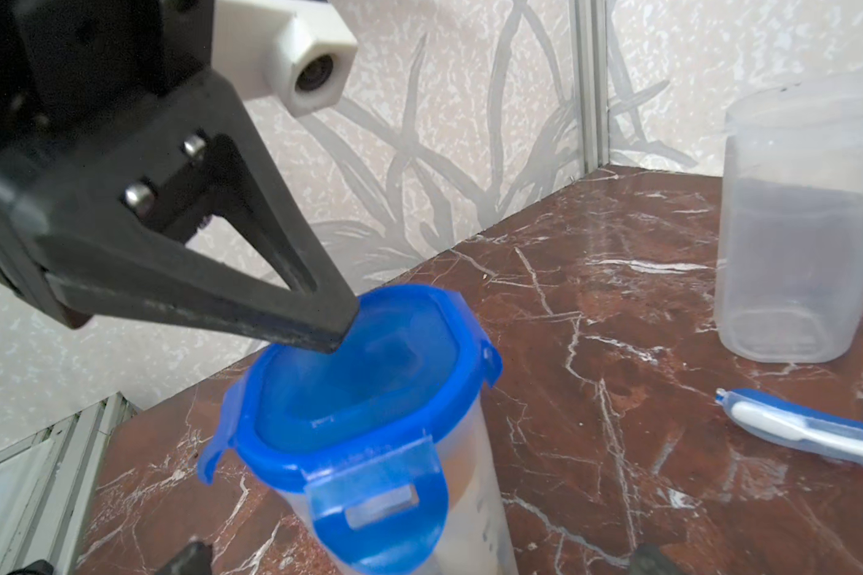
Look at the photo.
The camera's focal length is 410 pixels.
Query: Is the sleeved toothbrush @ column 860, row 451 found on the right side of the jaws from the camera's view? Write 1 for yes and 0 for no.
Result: 1
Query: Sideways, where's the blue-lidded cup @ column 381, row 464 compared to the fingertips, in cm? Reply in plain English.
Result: It comes to 0.9 centimetres to the left.
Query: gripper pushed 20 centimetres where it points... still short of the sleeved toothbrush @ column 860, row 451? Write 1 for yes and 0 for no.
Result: 0
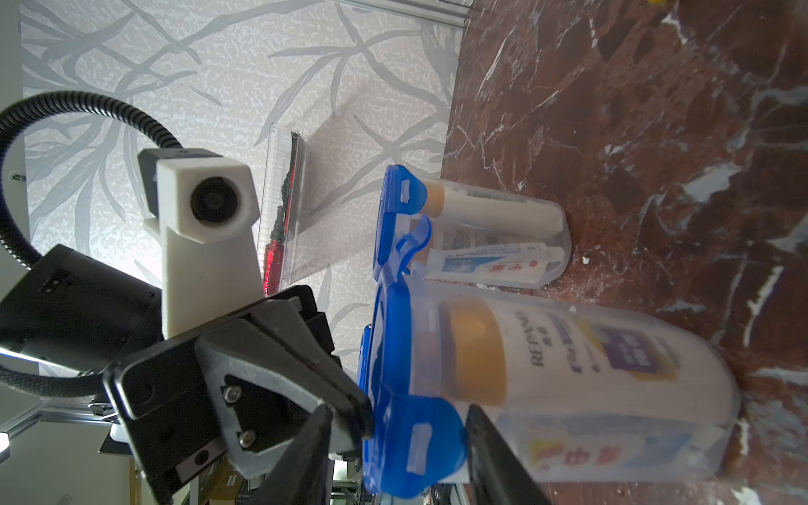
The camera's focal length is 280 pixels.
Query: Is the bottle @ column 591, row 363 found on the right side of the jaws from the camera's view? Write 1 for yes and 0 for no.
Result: 1
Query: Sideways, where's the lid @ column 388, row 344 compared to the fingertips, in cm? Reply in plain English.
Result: It comes to 0.3 centimetres to the left.
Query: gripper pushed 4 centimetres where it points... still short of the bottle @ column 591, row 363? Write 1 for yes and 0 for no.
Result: 0
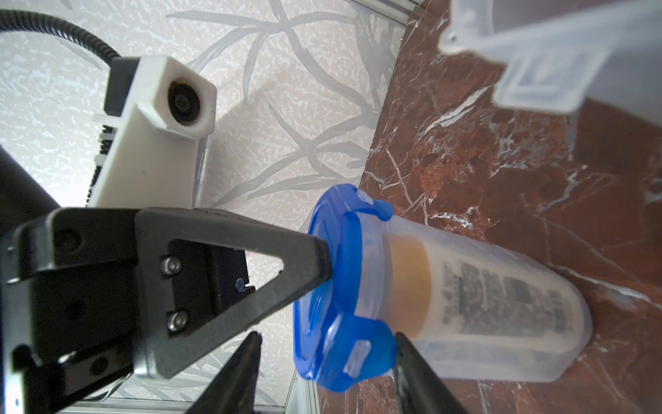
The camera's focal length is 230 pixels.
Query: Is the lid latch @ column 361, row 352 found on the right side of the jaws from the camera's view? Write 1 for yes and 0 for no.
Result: 1
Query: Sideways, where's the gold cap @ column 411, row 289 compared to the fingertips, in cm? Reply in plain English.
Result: It comes to 3.5 centimetres to the right.
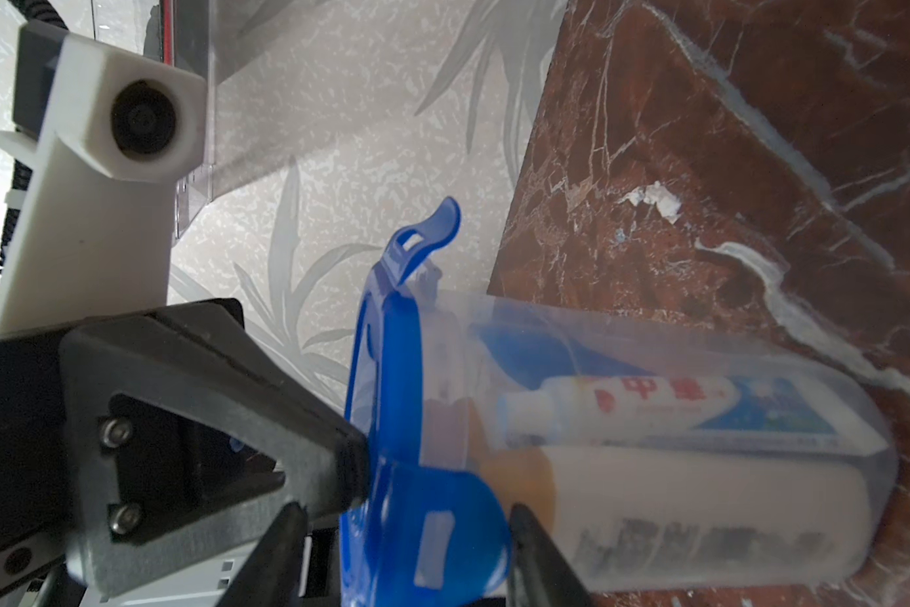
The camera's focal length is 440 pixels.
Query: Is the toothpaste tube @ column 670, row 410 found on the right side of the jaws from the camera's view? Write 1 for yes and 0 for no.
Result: 1
